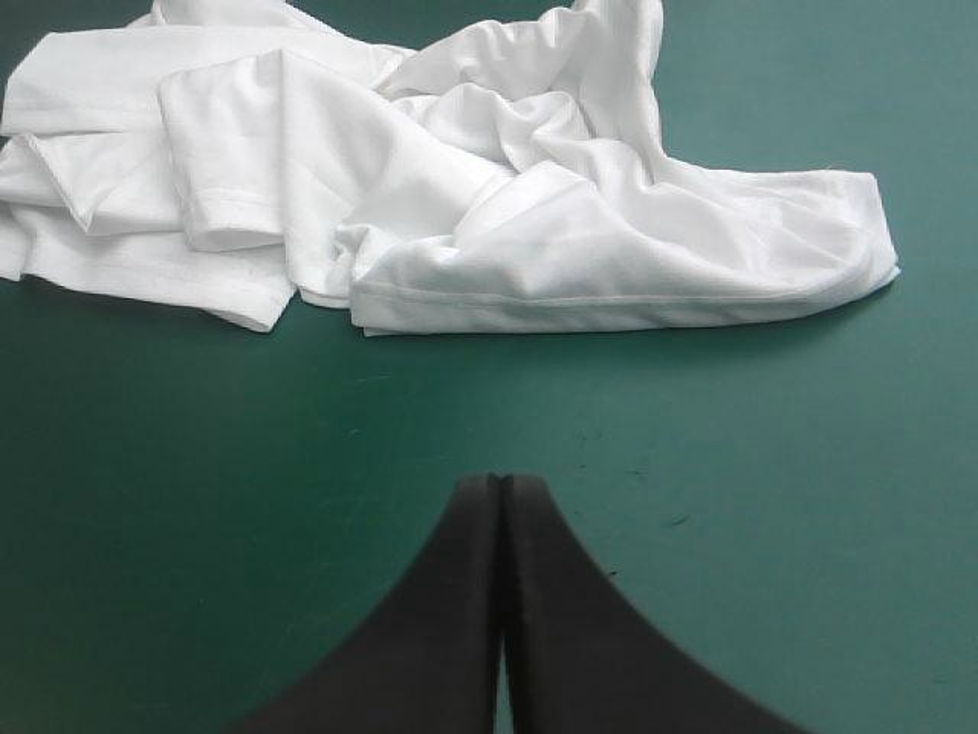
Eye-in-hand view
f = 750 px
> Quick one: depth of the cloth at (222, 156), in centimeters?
38.6 cm
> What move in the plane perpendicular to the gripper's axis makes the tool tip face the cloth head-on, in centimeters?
Left: 13.7 cm / up: 2.0 cm
